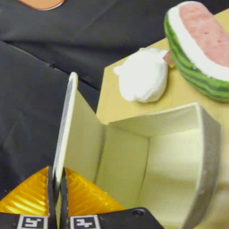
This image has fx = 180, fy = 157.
- How far does the camera sit from point (x=61, y=15)?
- Its depth is about 61.3cm.
- please estimate depth for the plush watermelon slice at pixel (x=204, y=52)
- 30.2cm from the camera.
- Range to point (x=86, y=44)?
- About 76.6cm.
- Determine whether point (x=12, y=88) is located at a distance greater than 30cm from the camera.
- yes
